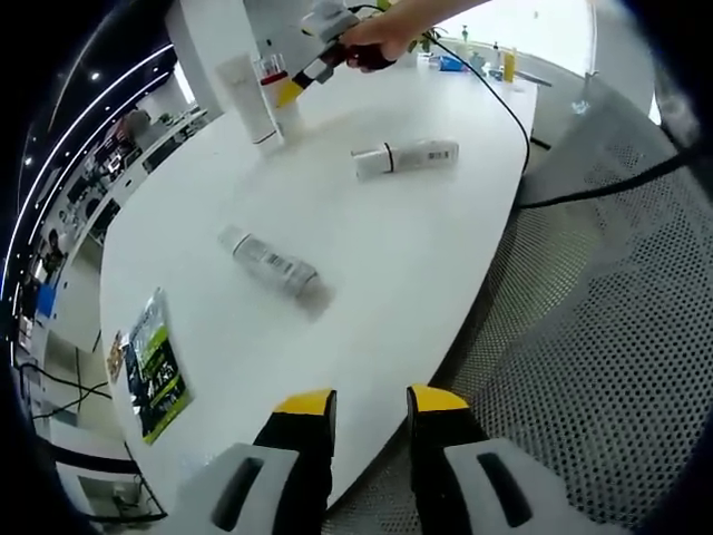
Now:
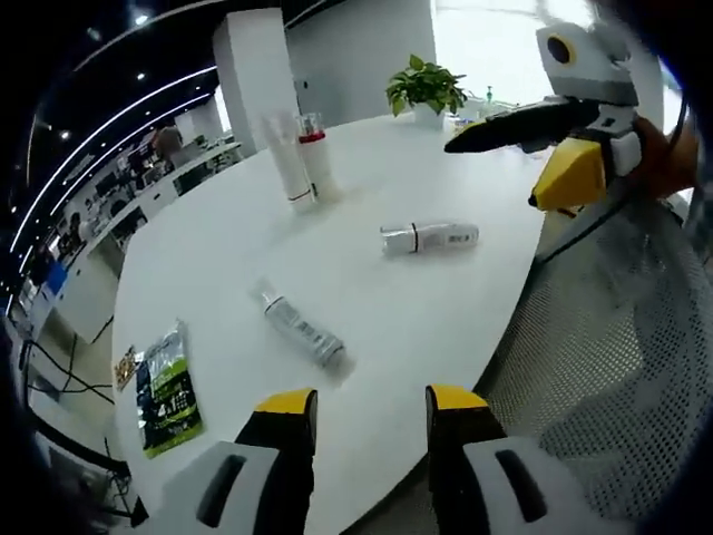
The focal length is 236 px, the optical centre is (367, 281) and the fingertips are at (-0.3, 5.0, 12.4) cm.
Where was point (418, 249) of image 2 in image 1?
[394, 168]
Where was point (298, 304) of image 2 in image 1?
[269, 240]
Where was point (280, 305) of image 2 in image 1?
[248, 243]
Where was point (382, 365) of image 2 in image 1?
[362, 290]
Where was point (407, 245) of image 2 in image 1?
[381, 165]
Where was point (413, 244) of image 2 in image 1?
[388, 164]
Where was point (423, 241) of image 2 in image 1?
[399, 160]
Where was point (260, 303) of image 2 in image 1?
[229, 248]
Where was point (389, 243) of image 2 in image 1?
[361, 165]
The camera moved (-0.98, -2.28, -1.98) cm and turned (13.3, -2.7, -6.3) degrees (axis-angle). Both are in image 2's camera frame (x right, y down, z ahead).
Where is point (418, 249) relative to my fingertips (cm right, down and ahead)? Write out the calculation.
In image 1: (394, 168)
Lens distortion: too large to triangulate
Estimated depth ≈ 27.4 cm
Right of the camera ≈ 6.1 cm
Down from the camera ≈ -3.9 cm
Offset = (right, down, depth) − fingertips = (6.1, -3.9, 27.4) − (-0.3, 5.0, 12.4) = (6.4, -8.9, 15.0) cm
Would the fingertips close on that exact spot? no
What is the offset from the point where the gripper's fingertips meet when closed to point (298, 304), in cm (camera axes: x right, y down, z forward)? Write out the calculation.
In image 1: (269, 240)
Lens distortion: too large to triangulate
Estimated depth ≈ 24.4 cm
Right of the camera ≈ -7.3 cm
Down from the camera ≈ 2.4 cm
Offset = (right, down, depth) − fingertips = (-7.3, 2.4, 24.4) − (-0.3, 5.0, 12.4) = (-7.0, -2.6, 12.0) cm
Would the fingertips close on that exact spot? no
